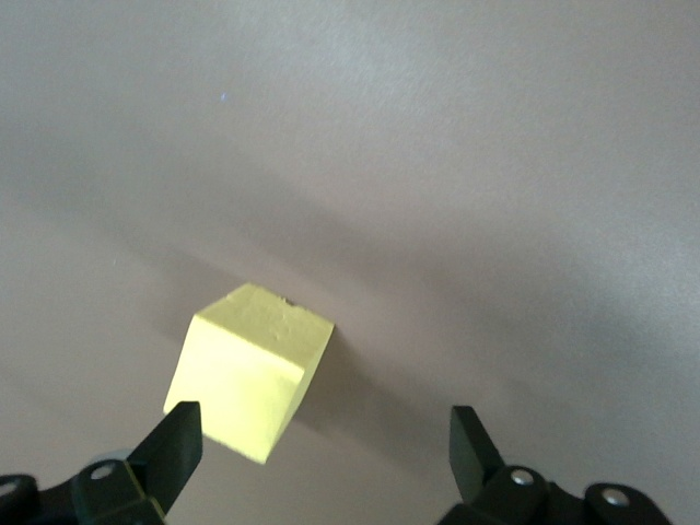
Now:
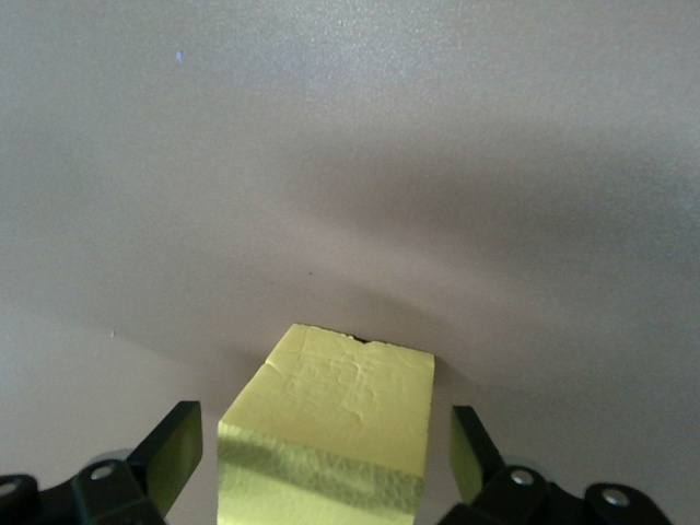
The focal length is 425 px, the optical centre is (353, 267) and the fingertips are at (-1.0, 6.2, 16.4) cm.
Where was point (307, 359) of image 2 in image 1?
[253, 303]
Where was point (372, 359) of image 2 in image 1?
[294, 314]
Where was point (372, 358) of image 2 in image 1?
[294, 314]
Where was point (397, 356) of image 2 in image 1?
[310, 317]
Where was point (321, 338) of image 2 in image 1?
[264, 295]
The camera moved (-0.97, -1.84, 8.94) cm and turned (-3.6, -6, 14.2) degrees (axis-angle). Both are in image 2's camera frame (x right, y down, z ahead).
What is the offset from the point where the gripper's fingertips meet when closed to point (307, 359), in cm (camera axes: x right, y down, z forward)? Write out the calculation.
Match in image 1: (253, 303)
Lens distortion: small
With the camera's turn undone = (253, 303) rotated by (3.6, 6, -14.2) degrees = (307, 294)
Shift in y = 294 - 359 = -65 px
Pixels from centre = 294 - 267 = 27 px
Depth = (focal length * move down - pixels from centre * move ahead) / shift = (425 * (-1.84) - 27 * 8.94) / (-65) = (-782 - 241.38) / (-65) = -1023.38 / (-65) = 15.7 cm
Right of the camera = (x - centre x) * depth / focal length = (307 - 353) * 15.7 / 425 = -1.7 cm
Down from the camera = (y - centre y) * depth / focal length = (359 - 267) * 15.7 / 425 = 3.4 cm
From the fingertips = (right, down, depth) - fingertips = (-1.7, 3.4, 15.7) - (-1.0, 6.2, 16.4) = (-0.7, -2.8, -0.7) cm
Is that point where the fingertips would close? no
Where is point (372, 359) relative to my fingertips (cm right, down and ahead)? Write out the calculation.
Match in image 1: (294, 314)
Lens distortion: small
With the camera's turn undone = (294, 314) rotated by (3.6, 6, -14.2) degrees = (348, 295)
Shift in y = 295 - 359 = -64 px
Pixels from centre = 295 - 267 = 28 px
Depth = (focal length * move down - pixels from centre * move ahead) / shift = (425 * (-1.84) - 28 * 8.94) / (-64) = (-782 - 250.32) / (-64) = -1032.32 / (-64) = 16.1 cm
Right of the camera = (x - centre x) * depth / focal length = (372 - 353) * 16.1 / 425 = 0.7 cm
Down from the camera = (y - centre y) * depth / focal length = (359 - 267) * 16.1 / 425 = 3.5 cm
From the fingertips = (right, down, depth) - fingertips = (0.7, 3.5, 16.1) - (-1.0, 6.2, 16.4) = (1.7, -2.7, -0.3) cm
Is that point where the fingertips would close? no
